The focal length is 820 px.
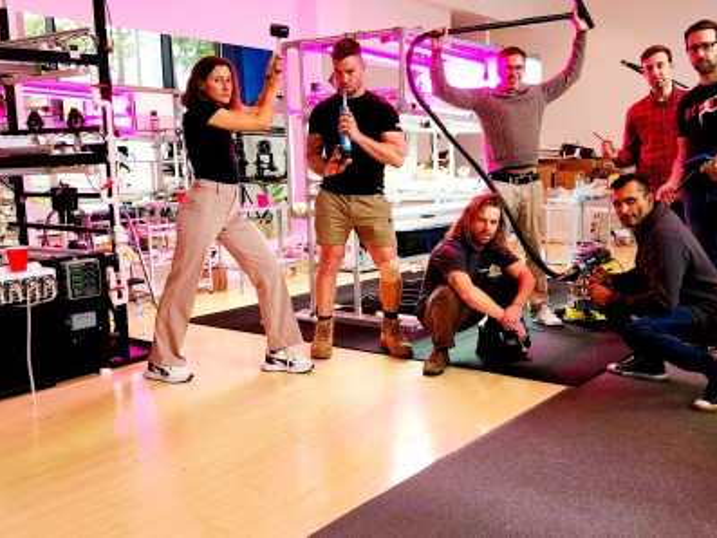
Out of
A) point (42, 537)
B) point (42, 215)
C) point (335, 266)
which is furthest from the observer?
point (42, 215)

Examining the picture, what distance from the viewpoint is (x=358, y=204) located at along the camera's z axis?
4.40m

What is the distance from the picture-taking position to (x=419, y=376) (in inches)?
162

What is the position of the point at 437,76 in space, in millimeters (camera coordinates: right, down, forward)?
(469, -1131, 4782)

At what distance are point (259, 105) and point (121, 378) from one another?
1582 millimetres

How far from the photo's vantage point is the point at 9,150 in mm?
4507

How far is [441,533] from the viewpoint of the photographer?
2.35 m

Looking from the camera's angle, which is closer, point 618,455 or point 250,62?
point 618,455

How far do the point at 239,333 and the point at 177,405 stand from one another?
5.16 ft

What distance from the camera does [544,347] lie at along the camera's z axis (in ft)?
14.9

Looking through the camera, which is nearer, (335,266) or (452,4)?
(335,266)

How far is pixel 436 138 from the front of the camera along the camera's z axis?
6.83 meters

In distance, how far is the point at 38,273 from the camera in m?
3.95

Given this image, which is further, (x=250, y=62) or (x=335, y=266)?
(x=250, y=62)

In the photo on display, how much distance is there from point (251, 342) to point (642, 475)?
9.45ft

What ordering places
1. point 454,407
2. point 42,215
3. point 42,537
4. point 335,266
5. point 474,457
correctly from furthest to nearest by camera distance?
point 42,215 > point 335,266 > point 454,407 > point 474,457 > point 42,537

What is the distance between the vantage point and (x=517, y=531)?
7.65 feet

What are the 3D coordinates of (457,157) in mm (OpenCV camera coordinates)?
(1468, -1638, 11977)

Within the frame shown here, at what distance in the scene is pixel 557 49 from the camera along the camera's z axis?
12020mm

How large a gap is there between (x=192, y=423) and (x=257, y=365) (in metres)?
0.98

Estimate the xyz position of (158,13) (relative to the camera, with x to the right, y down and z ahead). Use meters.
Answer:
(-1.94, -2.49, 8.06)

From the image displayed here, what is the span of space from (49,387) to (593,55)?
9.58m

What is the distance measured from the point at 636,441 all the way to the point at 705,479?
0.39 meters
